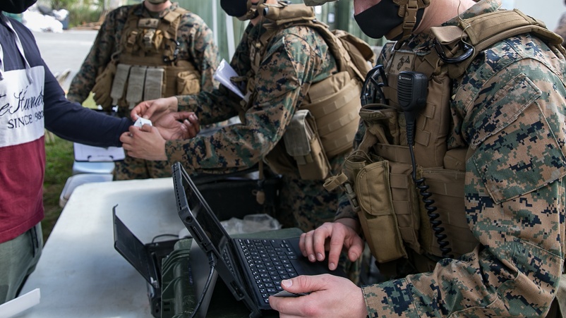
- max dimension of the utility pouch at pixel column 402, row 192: 20.9 cm
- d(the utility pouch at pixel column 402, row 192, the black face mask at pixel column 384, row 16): 34.1 cm
